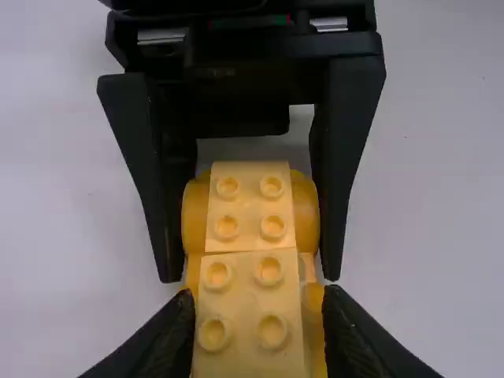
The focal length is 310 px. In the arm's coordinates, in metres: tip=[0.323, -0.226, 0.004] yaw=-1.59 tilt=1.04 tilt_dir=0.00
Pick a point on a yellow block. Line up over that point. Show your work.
Yellow block: at (250, 295)
Going straight down, the gripper lands at: (260, 303)
Gap right in the picture ≈ -0.003 m
Gap up in the picture ≈ 0.002 m
Picture right, in the arm's axes = (cos(yaw), sin(yaw)) = (cos(-1.59), sin(-1.59)) = (-0.019, -1.000)
Picture up, in the arm's axes = (-sin(yaw), cos(yaw)) = (1.000, -0.019)
Move = gap right · picture right + gap up · picture up = -0.003 · (-0.019, -1.000) + 0.002 · (1.000, -0.019) = (0.002, 0.003) m
Goal = tip + move = (0.323, -0.226) + (0.002, 0.003) = (0.325, -0.223) m
Length of the move = √(0.002² + 0.003²) = 0.004 m
Lined up before moving (within 0.02 m)? 0.004 < 0.02, so yes
